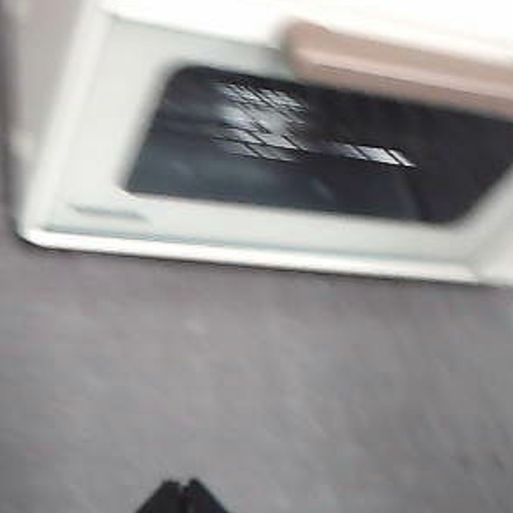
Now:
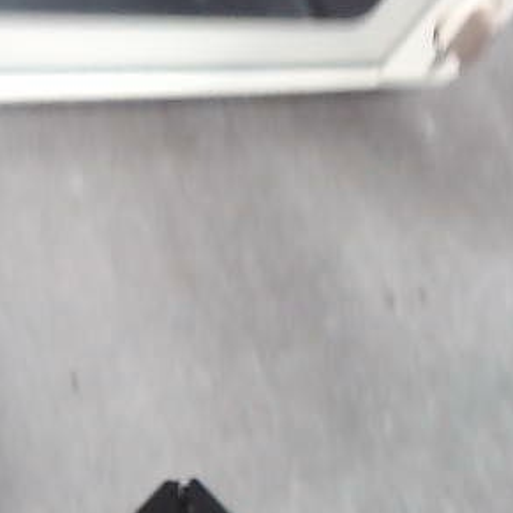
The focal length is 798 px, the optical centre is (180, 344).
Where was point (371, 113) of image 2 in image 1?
[465, 302]
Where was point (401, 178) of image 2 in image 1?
[487, 361]
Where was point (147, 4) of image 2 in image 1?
[274, 194]
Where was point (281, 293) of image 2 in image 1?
[362, 442]
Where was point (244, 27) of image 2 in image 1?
[352, 219]
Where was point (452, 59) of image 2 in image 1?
out of view
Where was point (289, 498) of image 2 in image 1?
out of view
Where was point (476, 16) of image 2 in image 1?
out of view
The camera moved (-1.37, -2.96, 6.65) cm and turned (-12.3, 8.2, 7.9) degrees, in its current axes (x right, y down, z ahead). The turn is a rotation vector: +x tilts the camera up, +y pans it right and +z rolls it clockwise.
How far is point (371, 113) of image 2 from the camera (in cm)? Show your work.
In image 1: (465, 302)
Lens distortion: small
Corrected for the turn = (465, 302) rotated by (12.3, -8.2, -7.9) degrees = (330, 99)
Parallax in x = 330 − 371 = -41 px
Pixels from centre = 330 − 180 = 150 px
Depth = (focal length × move right − pixels from centre × move ahead) / parallax = (798 × (-1.37) − 150 × 6.65) / (-41) = (-1093.26 − 997.5) / (-41) = -2090.76 / (-41) = 51.0 cm
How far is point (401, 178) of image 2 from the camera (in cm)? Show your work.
In image 1: (487, 361)
Lens distortion: small
Corrected for the turn = (487, 361) rotated by (12.3, -8.2, -7.9) degrees = (355, 157)
Parallax in x = 355 − 401 = -46 px
Pixels from centre = 355 − 180 = 175 px
Depth = (focal length × move right − pixels from centre × move ahead) / parallax = (798 × (-1.37) − 175 × 6.65) / (-46) = (-1093.26 − 1163.75) / (-46) = -2257.01 / (-46) = 49.1 cm
